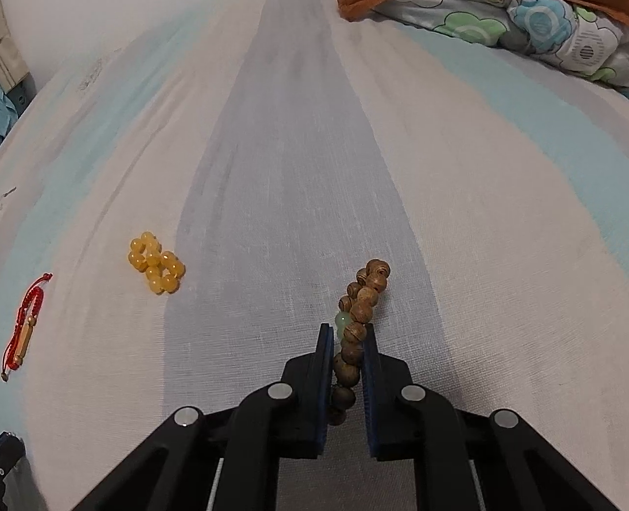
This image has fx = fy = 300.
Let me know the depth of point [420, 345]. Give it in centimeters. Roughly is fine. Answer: approx. 13 centimeters
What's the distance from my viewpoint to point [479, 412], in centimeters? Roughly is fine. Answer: approx. 11 centimeters
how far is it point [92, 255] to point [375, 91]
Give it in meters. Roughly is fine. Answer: approx. 0.31 meters
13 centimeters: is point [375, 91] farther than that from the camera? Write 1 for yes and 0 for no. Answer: 1
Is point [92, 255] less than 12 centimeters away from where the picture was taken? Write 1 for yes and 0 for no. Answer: 0
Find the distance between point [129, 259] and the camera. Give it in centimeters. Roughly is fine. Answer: approx. 18 centimeters
